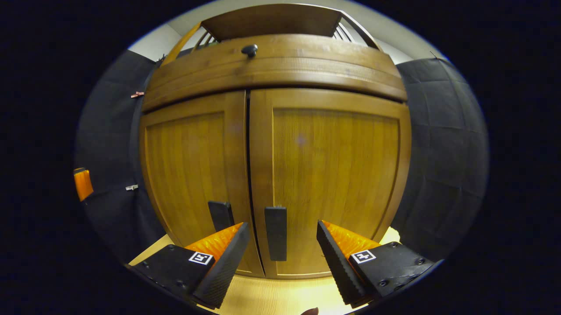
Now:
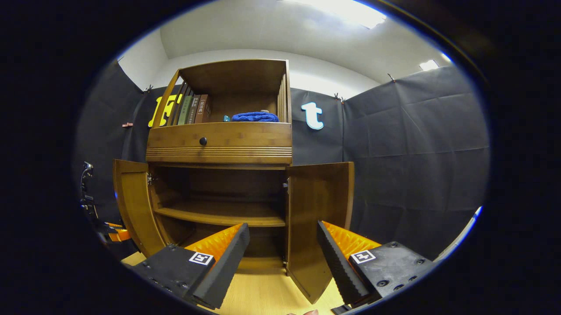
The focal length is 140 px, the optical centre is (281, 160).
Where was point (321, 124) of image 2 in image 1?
hidden
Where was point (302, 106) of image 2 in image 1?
hidden
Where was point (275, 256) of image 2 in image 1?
hidden
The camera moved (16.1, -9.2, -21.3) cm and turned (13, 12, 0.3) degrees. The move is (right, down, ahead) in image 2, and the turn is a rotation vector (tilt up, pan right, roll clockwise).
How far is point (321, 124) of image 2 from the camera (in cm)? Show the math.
Same point in image 1: hidden, so can't triangulate
Depth by eye ≈ 117.0 cm
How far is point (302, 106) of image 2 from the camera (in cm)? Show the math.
Same point in image 1: hidden, so can't triangulate
Depth by eye ≈ 115.7 cm
